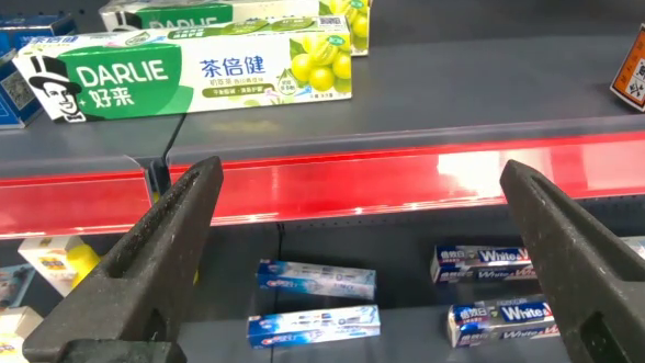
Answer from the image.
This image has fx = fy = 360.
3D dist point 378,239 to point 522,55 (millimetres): 447
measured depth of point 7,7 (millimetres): 434
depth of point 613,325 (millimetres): 73
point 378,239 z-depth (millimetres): 693
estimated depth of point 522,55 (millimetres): 311
